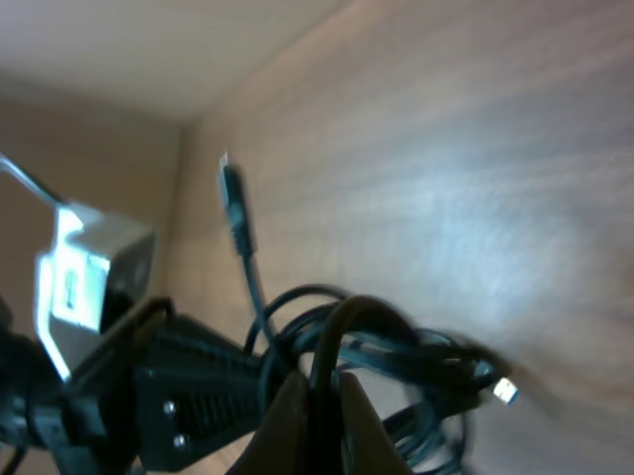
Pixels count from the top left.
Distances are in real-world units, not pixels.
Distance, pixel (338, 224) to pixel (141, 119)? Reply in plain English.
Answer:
Pixel (338, 224) and pixel (141, 119) are 705 mm apart.
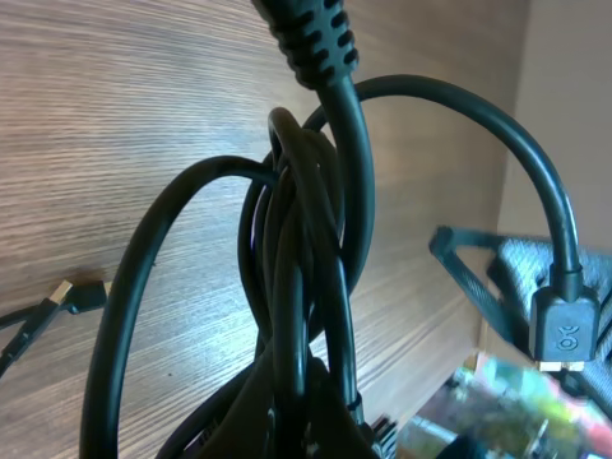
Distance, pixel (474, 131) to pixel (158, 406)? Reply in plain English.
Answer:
Pixel (474, 131) and pixel (158, 406) are 571 mm apart.
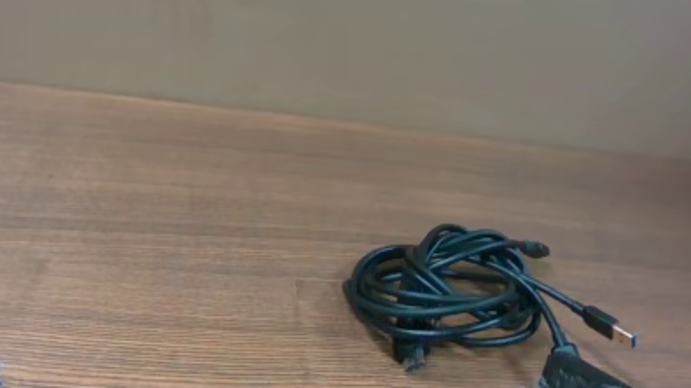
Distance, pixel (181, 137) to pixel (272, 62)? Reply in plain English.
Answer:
Pixel (181, 137) and pixel (272, 62) are 137 mm apart.
